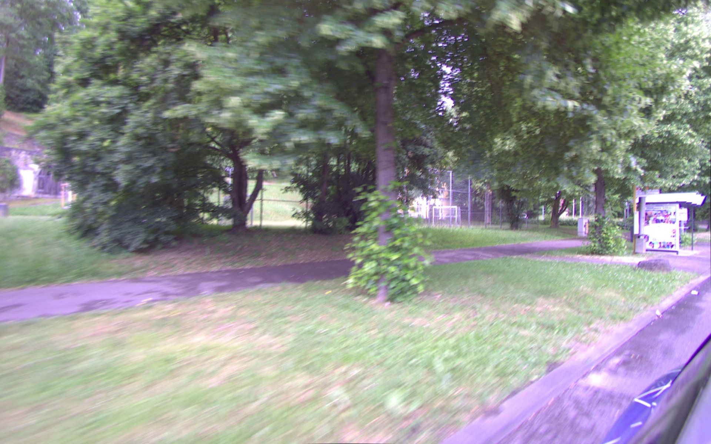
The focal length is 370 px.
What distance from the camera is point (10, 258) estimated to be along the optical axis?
8010mm

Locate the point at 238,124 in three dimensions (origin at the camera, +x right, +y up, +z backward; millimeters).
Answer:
(-1429, 1144, -4680)

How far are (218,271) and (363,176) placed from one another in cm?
1024

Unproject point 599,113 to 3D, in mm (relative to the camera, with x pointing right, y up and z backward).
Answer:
(3260, 1320, -4824)

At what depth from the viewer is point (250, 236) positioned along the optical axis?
536 inches

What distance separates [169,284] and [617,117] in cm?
833

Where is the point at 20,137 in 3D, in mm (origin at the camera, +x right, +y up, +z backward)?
(-8292, 1935, -9217)

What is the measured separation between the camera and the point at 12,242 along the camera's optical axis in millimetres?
8938

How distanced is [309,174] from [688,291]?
1374 centimetres

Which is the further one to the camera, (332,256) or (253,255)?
(332,256)

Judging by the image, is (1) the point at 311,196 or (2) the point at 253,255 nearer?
(2) the point at 253,255

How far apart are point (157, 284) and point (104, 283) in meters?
1.09

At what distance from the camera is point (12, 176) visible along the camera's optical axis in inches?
1224

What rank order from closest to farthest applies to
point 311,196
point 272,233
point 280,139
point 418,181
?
1. point 280,139
2. point 272,233
3. point 311,196
4. point 418,181

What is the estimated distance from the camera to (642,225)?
15.2 meters

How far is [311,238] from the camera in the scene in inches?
557

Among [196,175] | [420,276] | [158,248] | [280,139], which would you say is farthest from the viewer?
[196,175]

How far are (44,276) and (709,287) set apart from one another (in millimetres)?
14689

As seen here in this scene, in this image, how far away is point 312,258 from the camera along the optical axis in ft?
38.8

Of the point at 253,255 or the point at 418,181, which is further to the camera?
the point at 418,181

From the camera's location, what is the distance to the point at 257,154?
4793 mm

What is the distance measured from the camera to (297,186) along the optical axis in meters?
16.3

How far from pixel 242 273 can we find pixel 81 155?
495 centimetres
